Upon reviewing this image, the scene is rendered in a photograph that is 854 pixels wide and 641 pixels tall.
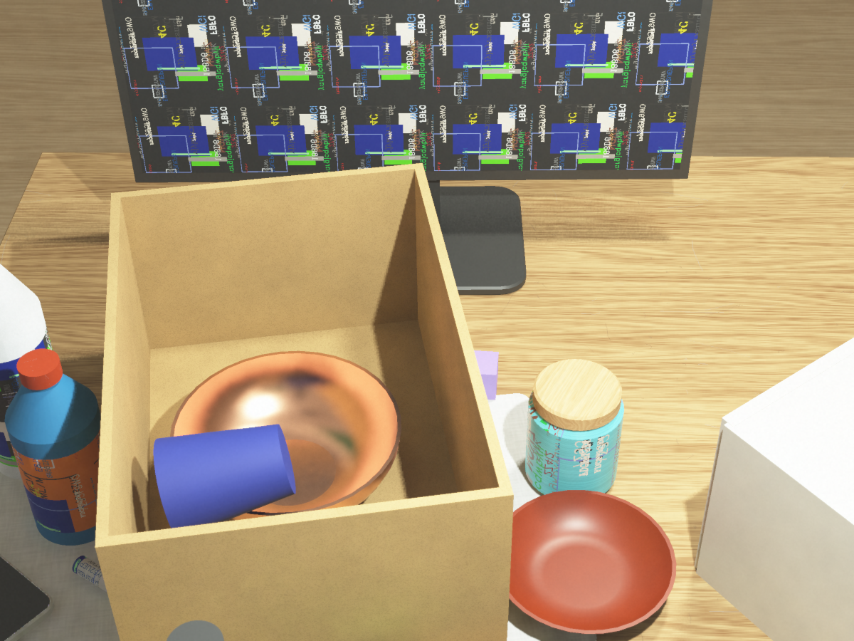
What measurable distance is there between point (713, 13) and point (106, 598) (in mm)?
2696

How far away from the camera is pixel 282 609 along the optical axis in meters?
0.870

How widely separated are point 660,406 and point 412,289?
244mm

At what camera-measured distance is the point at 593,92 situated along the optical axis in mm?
1201

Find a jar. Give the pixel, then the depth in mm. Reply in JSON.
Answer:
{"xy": [573, 427], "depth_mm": 995}

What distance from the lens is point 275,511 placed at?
1039 millimetres

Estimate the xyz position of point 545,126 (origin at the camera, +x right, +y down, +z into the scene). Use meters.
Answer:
(0.110, -0.180, 1.224)

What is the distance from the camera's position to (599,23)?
1.156 metres

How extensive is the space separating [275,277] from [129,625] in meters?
0.391

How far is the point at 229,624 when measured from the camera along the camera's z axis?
2.861 ft

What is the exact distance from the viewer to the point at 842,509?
83.8cm

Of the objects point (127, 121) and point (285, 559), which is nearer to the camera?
point (285, 559)

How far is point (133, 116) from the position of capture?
3.999 feet

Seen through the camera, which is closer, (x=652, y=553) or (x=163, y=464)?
(x=163, y=464)

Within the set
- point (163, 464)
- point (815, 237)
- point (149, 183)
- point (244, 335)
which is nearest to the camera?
point (163, 464)

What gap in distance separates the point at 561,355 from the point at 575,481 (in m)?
0.184

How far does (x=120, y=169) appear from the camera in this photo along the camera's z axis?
1423mm

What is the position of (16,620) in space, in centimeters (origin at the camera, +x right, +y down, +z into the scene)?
(-29.9, 21.8, 96.1)

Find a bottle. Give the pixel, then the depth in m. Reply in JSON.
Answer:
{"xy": [56, 448], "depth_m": 0.956}
